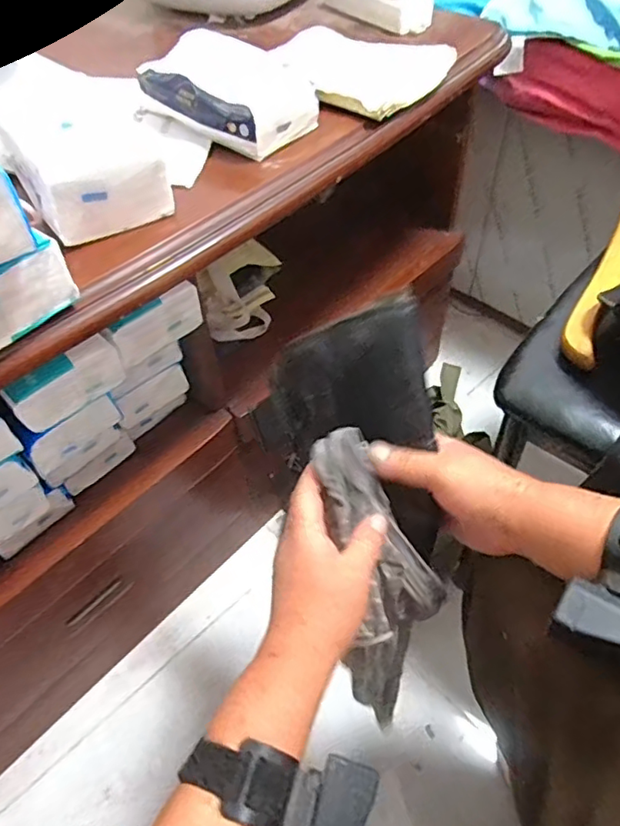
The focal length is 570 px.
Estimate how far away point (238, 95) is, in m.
0.50
